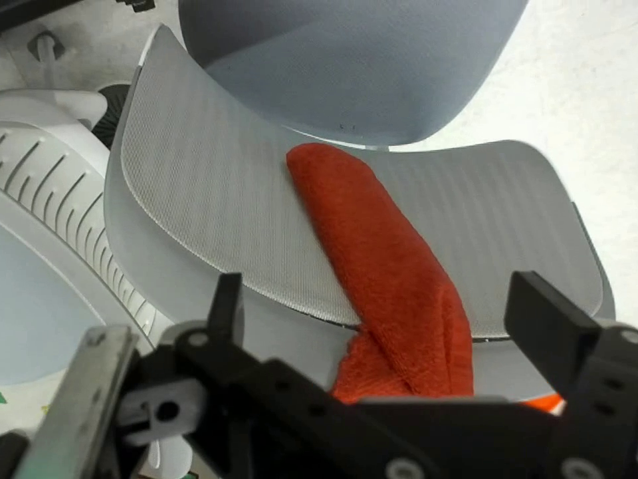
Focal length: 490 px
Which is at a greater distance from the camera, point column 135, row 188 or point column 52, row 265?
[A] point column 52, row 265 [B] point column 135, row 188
[A]
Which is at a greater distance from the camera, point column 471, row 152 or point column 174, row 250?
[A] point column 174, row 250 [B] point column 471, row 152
[B]
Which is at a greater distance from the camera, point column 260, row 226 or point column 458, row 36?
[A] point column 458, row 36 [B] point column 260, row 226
[A]
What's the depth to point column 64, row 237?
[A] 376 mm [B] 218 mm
[A]
